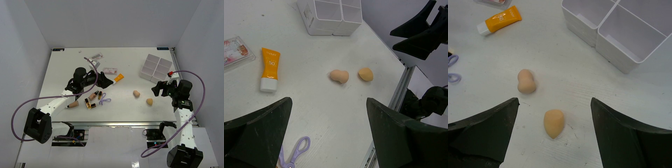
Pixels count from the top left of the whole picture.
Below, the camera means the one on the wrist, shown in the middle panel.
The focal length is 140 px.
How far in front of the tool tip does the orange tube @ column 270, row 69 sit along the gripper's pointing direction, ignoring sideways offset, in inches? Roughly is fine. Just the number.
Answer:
6
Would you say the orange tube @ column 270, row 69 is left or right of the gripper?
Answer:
left
